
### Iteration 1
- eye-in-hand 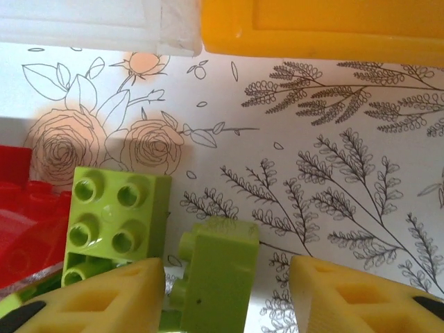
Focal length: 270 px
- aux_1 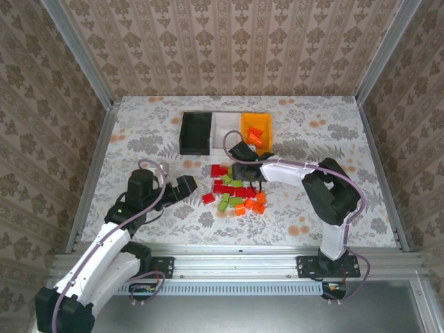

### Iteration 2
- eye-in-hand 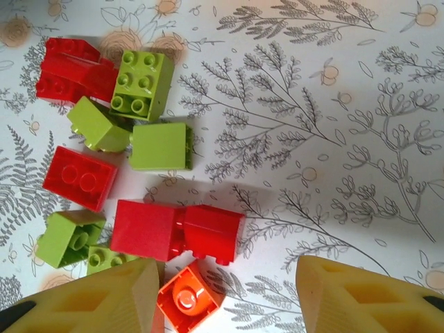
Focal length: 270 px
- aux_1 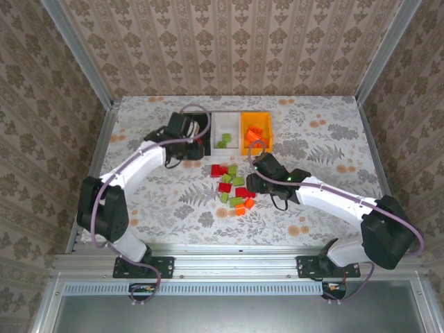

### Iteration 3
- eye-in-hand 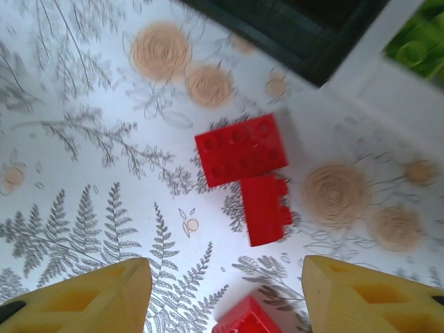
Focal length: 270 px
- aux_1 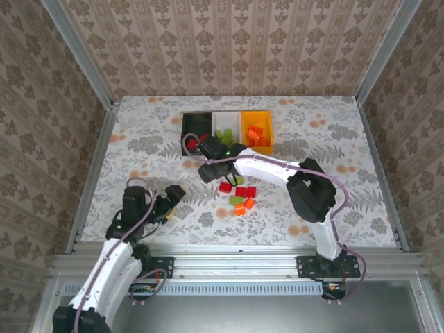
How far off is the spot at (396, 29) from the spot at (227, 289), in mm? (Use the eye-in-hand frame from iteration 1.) Approx. 87 millimetres.
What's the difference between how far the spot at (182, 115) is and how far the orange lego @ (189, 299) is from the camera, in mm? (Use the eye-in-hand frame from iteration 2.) Approx. 30 millimetres.
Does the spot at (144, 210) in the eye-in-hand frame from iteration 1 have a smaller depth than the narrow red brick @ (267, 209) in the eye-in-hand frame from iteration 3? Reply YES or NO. YES.
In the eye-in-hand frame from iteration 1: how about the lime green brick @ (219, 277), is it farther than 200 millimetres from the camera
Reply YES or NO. NO.
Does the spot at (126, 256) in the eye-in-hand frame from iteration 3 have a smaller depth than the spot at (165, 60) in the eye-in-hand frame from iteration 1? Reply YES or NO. NO.
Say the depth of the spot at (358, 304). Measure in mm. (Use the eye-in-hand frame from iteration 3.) Approx. 60 millimetres.
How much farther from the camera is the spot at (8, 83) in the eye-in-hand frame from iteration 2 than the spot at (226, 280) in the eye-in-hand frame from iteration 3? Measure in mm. 63 millimetres.
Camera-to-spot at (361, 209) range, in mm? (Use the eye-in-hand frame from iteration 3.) Approx. 168 millimetres.
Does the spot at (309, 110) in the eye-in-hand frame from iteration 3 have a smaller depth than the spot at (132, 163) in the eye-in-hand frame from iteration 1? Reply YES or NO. NO.
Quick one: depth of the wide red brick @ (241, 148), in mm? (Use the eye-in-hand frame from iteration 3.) Approx. 155 millimetres.
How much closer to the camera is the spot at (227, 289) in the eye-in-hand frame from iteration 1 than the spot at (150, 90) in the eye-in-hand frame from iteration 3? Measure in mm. 98 millimetres.
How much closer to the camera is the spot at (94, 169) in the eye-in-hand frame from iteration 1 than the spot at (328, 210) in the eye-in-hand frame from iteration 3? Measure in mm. 70 millimetres.
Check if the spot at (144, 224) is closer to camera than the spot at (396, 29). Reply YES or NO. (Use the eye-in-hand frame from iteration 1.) NO.
